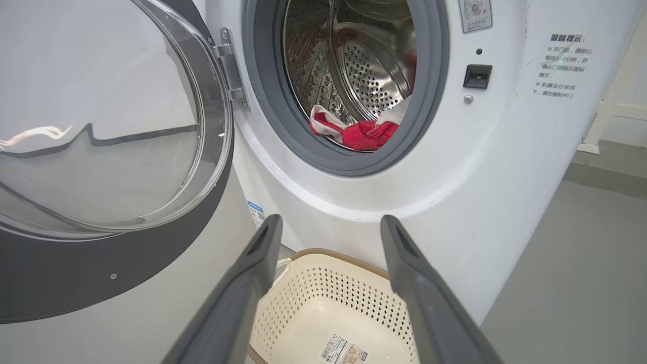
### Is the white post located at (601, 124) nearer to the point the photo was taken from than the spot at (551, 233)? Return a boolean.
false

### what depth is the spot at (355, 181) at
0.431 m

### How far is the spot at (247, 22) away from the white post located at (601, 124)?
1.122 m

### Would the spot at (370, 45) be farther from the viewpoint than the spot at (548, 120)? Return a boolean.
true

